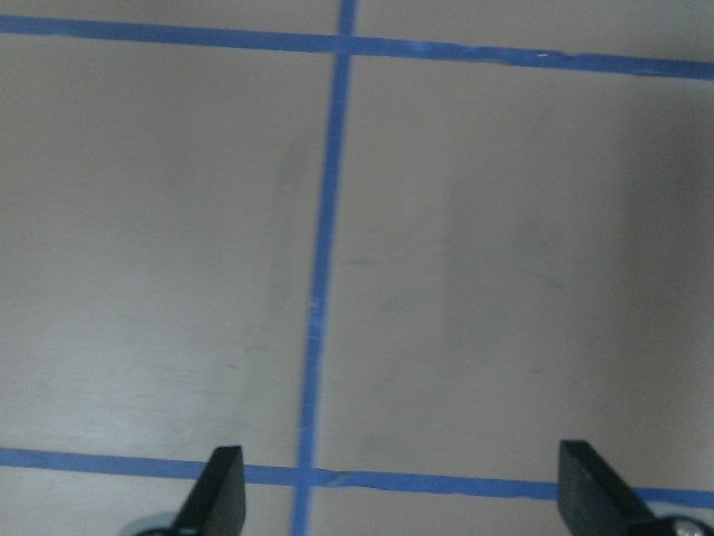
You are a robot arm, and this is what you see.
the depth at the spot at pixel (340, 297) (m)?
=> That's 0.293 m.
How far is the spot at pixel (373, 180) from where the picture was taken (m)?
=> About 0.293 m.
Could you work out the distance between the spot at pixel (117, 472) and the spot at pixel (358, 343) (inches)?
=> Roughly 6.0 in.
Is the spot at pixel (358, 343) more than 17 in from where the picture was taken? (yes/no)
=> No.
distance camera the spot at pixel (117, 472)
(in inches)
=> Roughly 11.4 in from the viewpoint.
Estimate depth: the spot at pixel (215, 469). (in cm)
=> Looks like 13.0 cm.
